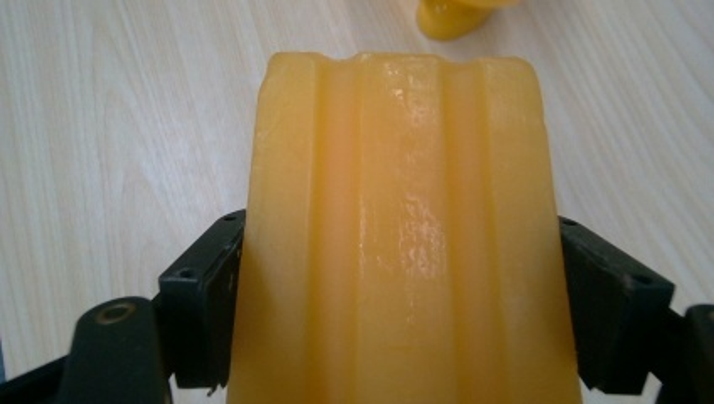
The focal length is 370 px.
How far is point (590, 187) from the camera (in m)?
0.175
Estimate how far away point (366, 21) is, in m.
0.195
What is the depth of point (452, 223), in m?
0.077
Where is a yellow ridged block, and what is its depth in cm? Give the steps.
Location: (403, 298)
Edges: (246, 228), (558, 228)
Size in pixels = 558 − 246 = 312 px
True size ≈ 6.6 cm
Distance from the camera = focal length × true size ÷ size in pixels = 370 × 6.6 ÷ 312 = 7.8 cm
